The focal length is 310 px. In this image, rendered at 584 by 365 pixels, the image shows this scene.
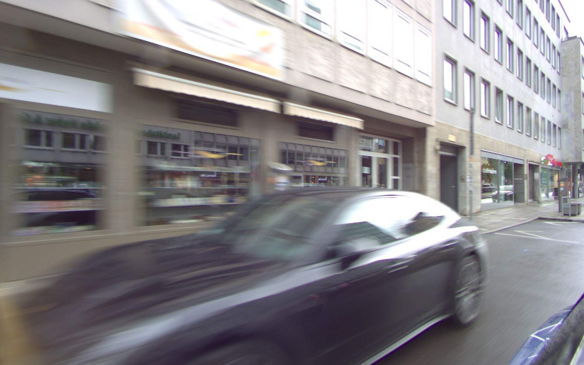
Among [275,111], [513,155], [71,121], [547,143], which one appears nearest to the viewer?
[71,121]

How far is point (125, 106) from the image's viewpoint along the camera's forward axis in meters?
5.33

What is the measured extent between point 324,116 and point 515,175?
16.7m

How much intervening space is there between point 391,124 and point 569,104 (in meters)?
29.3

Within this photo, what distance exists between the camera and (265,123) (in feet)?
23.8

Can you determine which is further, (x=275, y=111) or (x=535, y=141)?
(x=535, y=141)

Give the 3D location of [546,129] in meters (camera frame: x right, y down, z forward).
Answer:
(19.91, -4.00, 24.63)

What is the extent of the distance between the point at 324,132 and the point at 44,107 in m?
6.77

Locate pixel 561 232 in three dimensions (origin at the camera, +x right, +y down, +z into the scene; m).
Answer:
(8.16, 1.45, 9.59)

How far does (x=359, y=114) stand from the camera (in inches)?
377

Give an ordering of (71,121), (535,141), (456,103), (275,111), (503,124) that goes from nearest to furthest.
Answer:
(71,121), (275,111), (456,103), (503,124), (535,141)

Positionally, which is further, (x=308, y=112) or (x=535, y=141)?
(x=535, y=141)

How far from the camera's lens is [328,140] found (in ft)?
28.7

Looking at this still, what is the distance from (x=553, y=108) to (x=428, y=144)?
2220 centimetres

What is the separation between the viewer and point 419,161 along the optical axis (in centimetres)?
1196

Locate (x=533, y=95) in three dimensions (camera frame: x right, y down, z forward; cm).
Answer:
(1685, -583, 2194)

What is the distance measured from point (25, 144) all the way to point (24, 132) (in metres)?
0.35

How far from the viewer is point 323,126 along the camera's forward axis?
8.79 m

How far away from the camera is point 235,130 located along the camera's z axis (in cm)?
674

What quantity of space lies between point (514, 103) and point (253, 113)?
752 inches

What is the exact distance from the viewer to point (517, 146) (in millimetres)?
19109

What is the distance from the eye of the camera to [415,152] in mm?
11858

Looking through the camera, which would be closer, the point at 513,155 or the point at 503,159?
the point at 503,159
